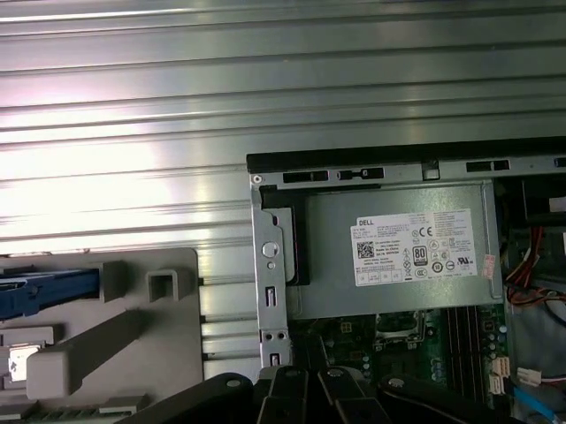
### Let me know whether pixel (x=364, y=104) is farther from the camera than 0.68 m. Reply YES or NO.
NO

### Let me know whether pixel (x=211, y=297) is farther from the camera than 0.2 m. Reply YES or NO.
YES

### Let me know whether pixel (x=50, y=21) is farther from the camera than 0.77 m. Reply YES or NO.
NO

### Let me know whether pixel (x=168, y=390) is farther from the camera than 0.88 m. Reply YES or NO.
NO

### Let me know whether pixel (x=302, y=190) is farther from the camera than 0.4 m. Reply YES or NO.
NO

